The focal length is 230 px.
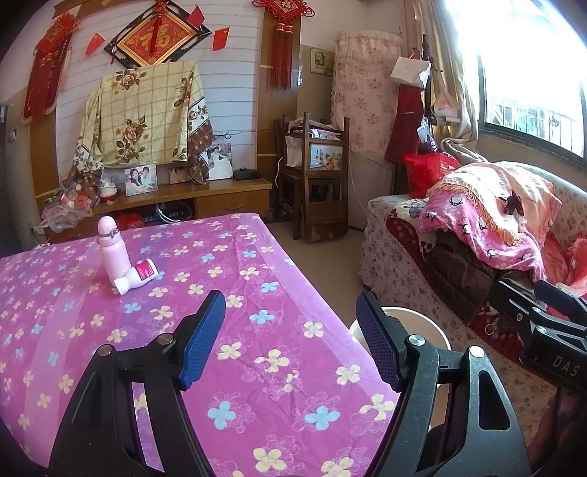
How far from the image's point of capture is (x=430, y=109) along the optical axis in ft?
3.747

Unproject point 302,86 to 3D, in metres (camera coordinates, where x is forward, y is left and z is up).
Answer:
(1.636, -0.104, 1.337)

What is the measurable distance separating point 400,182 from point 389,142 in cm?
31.9

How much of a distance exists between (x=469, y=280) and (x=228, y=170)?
1664mm

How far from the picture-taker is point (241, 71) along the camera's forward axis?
4.549 ft

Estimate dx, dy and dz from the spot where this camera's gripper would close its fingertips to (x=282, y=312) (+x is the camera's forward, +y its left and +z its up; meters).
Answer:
(0.275, 0.016, -0.100)

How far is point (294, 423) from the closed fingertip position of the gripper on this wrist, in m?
0.213

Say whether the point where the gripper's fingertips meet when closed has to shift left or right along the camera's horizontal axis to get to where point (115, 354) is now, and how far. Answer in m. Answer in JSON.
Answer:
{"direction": "left", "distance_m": 0.069}

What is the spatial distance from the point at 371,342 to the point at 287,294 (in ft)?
1.208

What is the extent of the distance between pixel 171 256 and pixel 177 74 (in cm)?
138.0

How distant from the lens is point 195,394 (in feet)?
0.781

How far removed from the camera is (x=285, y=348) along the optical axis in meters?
0.332

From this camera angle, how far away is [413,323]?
0.503 meters

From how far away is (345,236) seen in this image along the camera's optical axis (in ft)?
5.703

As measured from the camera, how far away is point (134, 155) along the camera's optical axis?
1.235 meters

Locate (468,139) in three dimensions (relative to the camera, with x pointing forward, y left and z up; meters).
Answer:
(1.073, -1.211, 0.685)

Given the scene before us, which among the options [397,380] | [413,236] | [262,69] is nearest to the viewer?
[397,380]

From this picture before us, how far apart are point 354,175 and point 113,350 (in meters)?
1.780

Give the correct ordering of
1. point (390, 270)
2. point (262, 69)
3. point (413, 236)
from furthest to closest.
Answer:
point (262, 69), point (390, 270), point (413, 236)

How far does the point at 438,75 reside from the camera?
1.047 meters

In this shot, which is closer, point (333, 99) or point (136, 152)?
point (136, 152)

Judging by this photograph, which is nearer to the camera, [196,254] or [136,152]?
[196,254]

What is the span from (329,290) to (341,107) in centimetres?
137.5

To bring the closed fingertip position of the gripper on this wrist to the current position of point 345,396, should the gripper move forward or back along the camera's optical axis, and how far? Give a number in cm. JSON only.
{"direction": "forward", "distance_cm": 12.0}

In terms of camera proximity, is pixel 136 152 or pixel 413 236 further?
pixel 136 152

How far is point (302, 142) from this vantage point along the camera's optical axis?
146.1 centimetres

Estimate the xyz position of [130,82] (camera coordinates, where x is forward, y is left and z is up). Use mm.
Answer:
(964, 1105, 1087)
